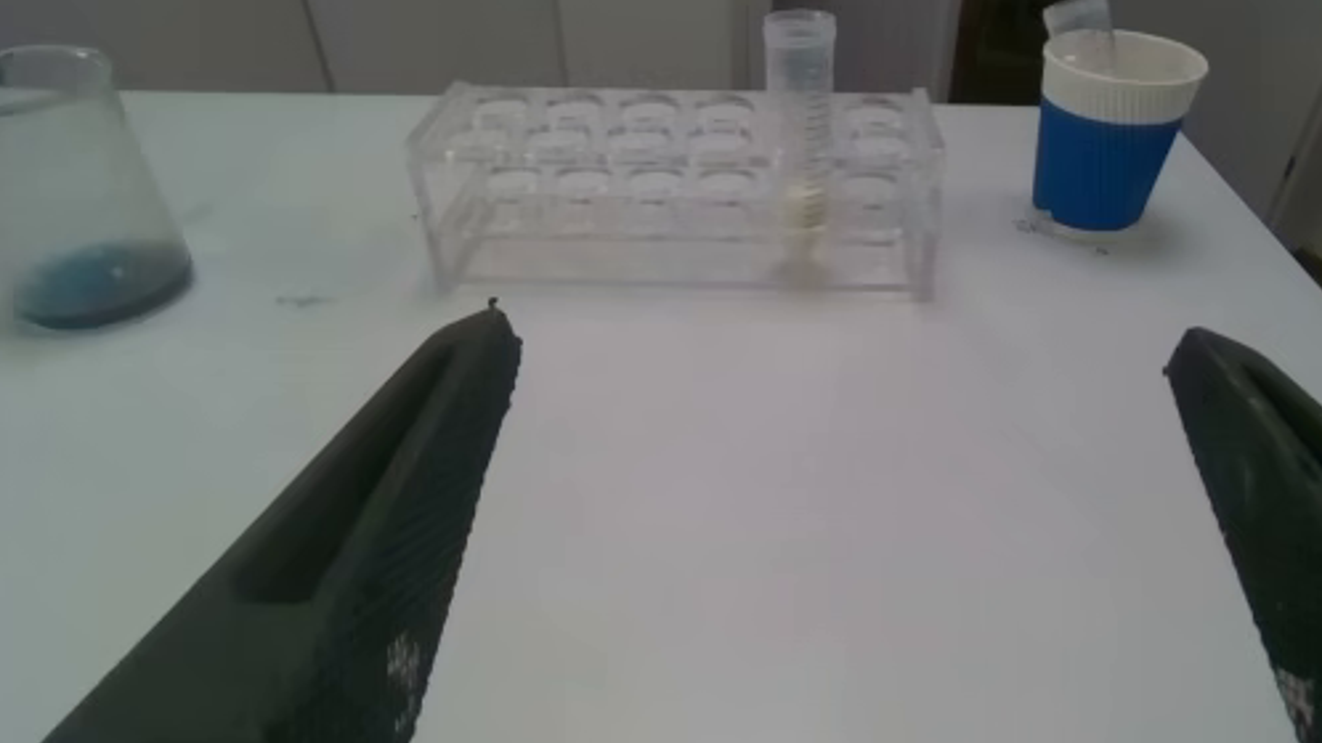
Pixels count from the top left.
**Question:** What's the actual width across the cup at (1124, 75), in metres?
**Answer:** Roughly 0.063 metres

